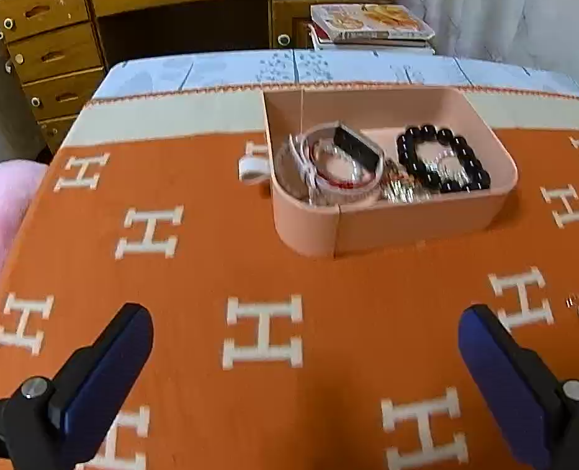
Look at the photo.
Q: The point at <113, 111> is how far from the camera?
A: 36.0 cm
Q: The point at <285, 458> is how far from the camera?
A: 17.8 cm
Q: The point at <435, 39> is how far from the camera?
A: 78.4 cm
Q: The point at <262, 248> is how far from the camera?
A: 25.8 cm
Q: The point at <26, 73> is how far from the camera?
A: 91.5 cm
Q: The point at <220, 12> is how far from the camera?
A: 114.2 cm
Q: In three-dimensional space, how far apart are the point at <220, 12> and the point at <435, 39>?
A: 75.7 cm
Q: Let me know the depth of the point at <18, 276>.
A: 24.2 cm
